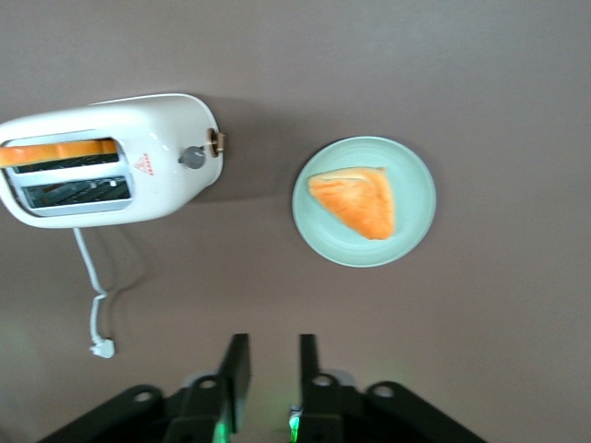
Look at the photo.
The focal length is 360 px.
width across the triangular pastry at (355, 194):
101 millimetres
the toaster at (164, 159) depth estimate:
370 millimetres
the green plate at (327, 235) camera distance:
551 millimetres
